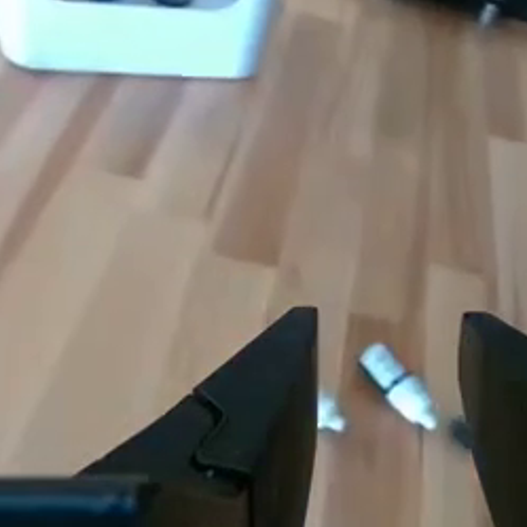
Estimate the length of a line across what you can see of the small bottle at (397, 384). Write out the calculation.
Real size ≈ 5.0 cm
Endpoints: (364, 350), (437, 424)
Size in the image = sqrt((437 - 364)^2 + (424 - 350)^2) = 104 px
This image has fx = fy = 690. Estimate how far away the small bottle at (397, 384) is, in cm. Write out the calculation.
Depth = focal length * real size / size in the image = 690 * 5.0 / 104 = 33.2 cm
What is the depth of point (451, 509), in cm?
31.3
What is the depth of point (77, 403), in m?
0.31
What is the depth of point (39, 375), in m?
0.32
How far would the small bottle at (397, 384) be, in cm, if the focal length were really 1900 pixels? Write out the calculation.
Depth = focal length * real size / size in the image = 1900 * 5.0 / 104 = 91.3 cm
